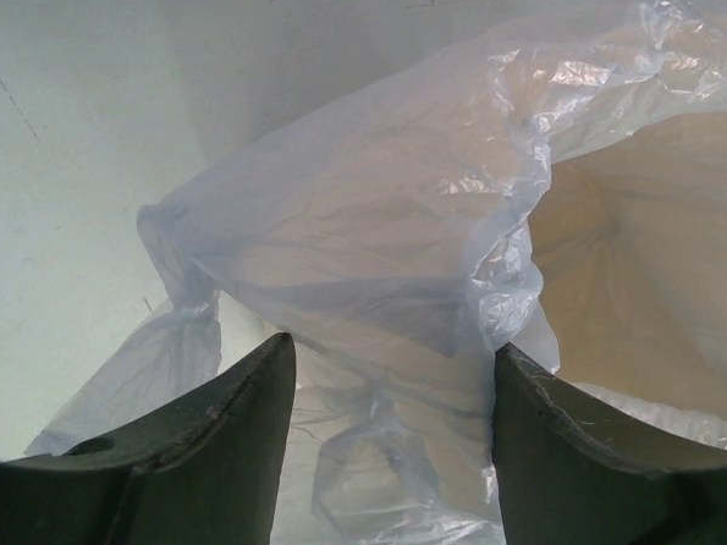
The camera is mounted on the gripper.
the spot at column 110, row 254 compared to the spot at column 445, row 264, nearer:
spot at column 445, row 264
depth to the spot at column 507, row 256 (cm):
13
the spot at column 152, row 440 depth estimate (cm):
8
the spot at column 0, row 434 range from camera (cm):
31
nearer the camera, the spot at column 323, row 71 or the spot at column 287, row 394:
spot at column 287, row 394
